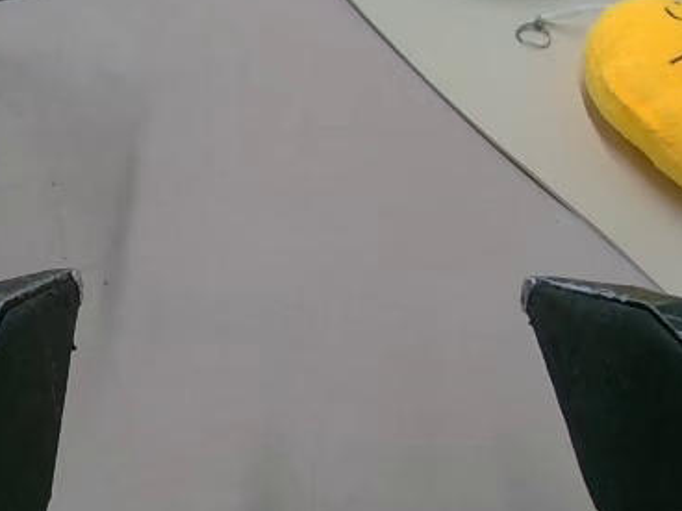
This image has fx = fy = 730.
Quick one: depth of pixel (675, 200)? Close to 30.5 centimetres.
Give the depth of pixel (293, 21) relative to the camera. That's 34.8 centimetres.
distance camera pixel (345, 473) It's about 22.2 centimetres away.
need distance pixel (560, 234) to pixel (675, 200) Around 5.2 centimetres, point to point.
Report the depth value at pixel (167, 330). It's roughly 24.1 centimetres from the lens.
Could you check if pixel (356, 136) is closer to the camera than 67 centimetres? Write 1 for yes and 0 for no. 1
